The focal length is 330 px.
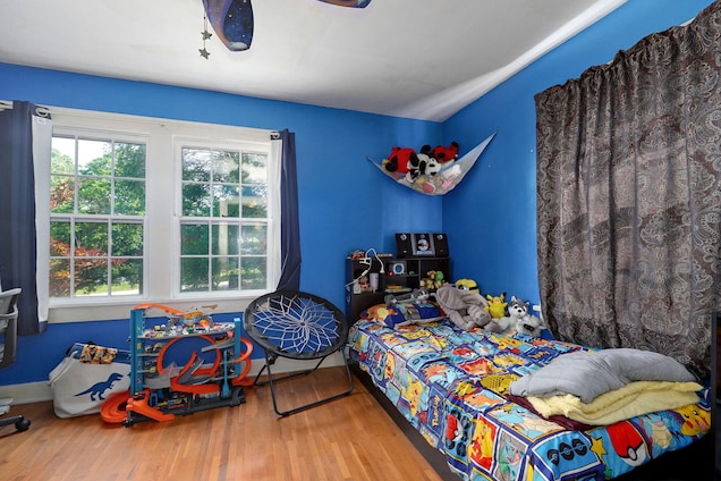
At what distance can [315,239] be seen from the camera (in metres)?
3.36

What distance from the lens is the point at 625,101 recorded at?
1.89 m

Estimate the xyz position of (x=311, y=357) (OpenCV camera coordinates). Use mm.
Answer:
(-377, 897, 2510)

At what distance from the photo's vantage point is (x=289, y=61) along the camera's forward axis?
254 centimetres

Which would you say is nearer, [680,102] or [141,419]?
[680,102]

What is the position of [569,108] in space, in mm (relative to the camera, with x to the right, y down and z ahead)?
(1418, -895, 2227)

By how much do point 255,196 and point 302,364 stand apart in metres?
1.74

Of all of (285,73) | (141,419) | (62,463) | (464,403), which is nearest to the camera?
(464,403)

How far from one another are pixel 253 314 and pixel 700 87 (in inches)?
122

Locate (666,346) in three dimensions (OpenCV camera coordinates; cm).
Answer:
(159, 55, 171)

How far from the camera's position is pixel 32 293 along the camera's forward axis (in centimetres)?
249

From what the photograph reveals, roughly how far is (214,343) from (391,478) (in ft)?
5.56

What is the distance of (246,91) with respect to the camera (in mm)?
3049

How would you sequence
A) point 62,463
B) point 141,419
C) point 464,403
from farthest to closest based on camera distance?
point 141,419
point 62,463
point 464,403

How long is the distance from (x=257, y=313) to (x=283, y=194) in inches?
44.8

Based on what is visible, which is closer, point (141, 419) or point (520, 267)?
point (141, 419)

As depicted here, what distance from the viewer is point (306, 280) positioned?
10.9 ft

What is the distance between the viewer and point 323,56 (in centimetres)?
246

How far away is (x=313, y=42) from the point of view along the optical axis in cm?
229

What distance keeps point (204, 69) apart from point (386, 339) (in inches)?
102

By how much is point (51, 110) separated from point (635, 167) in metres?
4.08

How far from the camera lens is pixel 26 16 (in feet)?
6.64

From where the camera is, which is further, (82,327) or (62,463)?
(82,327)
